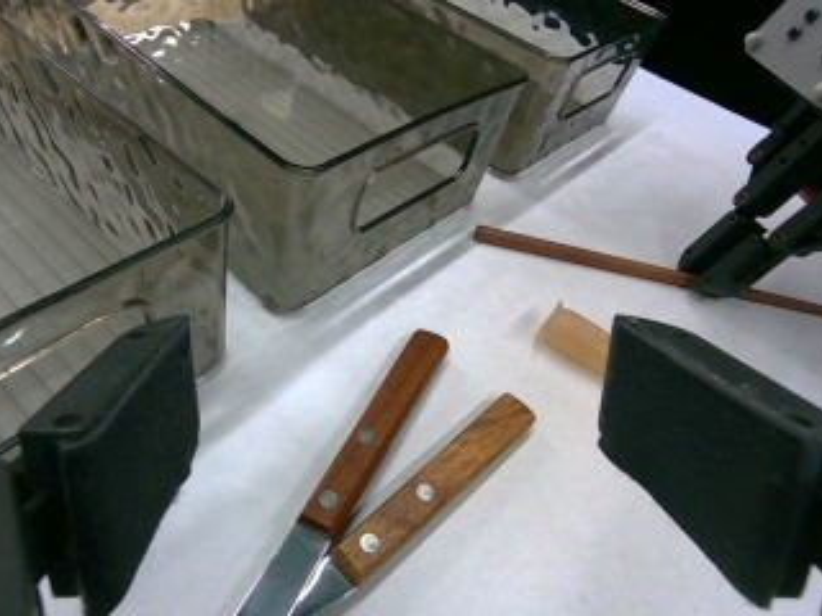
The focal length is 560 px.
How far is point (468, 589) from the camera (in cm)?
17.9
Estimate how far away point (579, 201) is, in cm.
34.3
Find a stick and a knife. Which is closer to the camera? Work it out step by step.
Stick: pixel (491, 237), depth ≈ 29.6 cm
Knife: pixel (360, 555), depth ≈ 16.8 cm
Comparison: 16.8 < 29.6
Answer: knife
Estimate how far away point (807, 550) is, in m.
0.066
